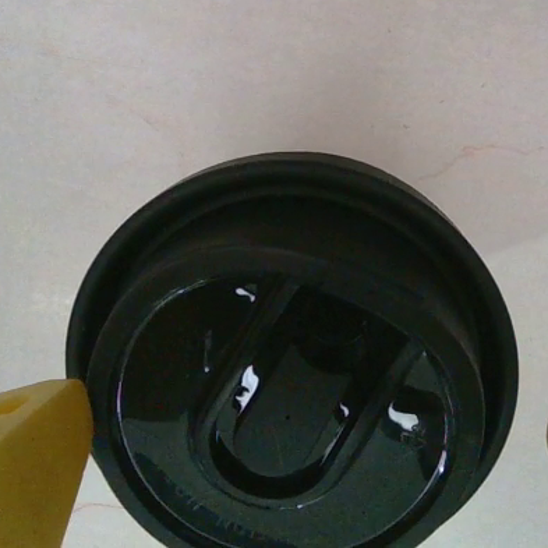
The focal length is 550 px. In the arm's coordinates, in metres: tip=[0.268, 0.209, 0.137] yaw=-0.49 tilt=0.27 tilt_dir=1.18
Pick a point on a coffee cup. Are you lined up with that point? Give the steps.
Coffee cup: at (290, 354)
Where the gripper would land: (321, 409)
Gap right in the image: about -0.004 m
Gap up in the image: about 0.012 m
Image right, in the arm's axes = (cos(yaw), sin(yaw)) = (cos(-0.49), sin(-0.49)) = (0.882, -0.471)
Image up, in the arm's axes = (-sin(yaw), cos(yaw)) = (0.471, 0.882)
Move = gap right * image right + gap up * image up = -0.004 * (0.882, -0.471) + 0.012 * (0.471, 0.882) = (0.002, 0.012) m
Target = tip + move = (0.268, 0.209) + (0.002, 0.012) = (0.270, 0.221) m
Distance to move = sqrt(0.002^2 + 0.012^2) = 0.012 m
Lined up (within 0.02 m)? 0.012 < 0.02, so yes
